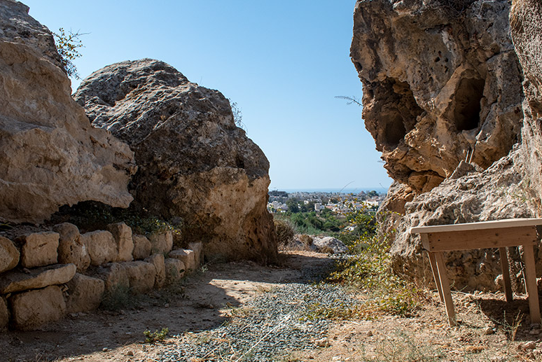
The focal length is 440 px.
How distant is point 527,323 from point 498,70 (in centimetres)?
482

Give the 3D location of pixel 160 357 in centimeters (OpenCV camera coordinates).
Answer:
(-92, 147, 372)

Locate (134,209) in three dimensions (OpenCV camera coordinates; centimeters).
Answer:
(-237, 49, 774)

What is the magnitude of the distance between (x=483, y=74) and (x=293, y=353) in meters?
6.24

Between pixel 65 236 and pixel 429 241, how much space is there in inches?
154

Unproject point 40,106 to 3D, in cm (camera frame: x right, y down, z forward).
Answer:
(-324, -105, 632)

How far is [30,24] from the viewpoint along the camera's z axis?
7595mm

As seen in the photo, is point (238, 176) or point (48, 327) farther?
point (238, 176)

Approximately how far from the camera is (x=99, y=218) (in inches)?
257

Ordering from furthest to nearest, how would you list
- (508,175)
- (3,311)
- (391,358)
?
(508,175) > (3,311) > (391,358)

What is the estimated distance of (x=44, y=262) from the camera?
4734 millimetres

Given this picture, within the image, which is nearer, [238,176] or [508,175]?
[508,175]

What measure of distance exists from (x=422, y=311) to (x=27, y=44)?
691cm

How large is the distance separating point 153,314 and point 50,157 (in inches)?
101

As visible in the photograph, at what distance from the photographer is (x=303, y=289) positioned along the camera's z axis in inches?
258

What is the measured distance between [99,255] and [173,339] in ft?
6.01

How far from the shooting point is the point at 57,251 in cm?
495

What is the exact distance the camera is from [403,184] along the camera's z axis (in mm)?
10914

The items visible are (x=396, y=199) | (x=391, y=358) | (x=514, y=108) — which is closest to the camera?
(x=391, y=358)

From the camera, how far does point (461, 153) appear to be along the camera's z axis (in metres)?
8.16

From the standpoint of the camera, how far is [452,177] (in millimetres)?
6141

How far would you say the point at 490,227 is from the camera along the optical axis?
372cm

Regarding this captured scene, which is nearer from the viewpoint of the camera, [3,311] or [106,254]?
[3,311]
